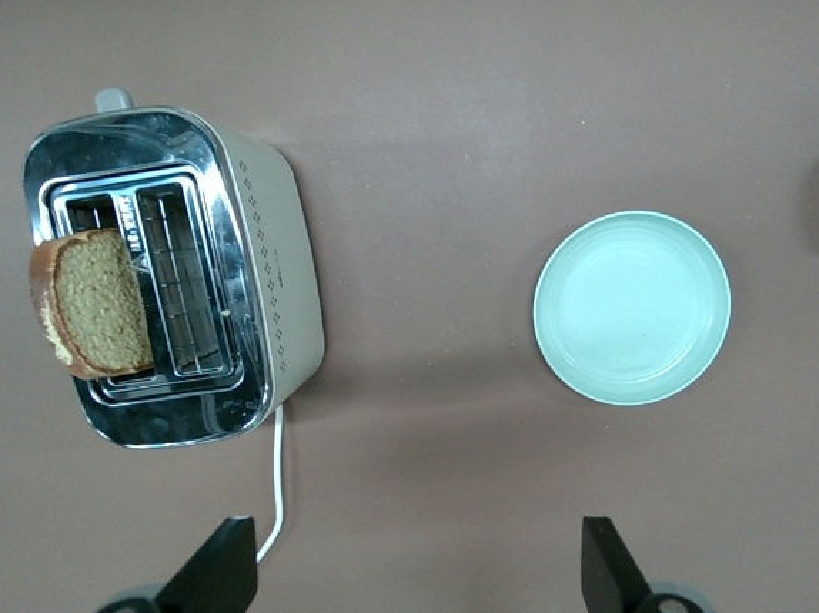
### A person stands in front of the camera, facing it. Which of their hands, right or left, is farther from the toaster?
left

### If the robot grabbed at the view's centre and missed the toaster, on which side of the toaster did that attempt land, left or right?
right

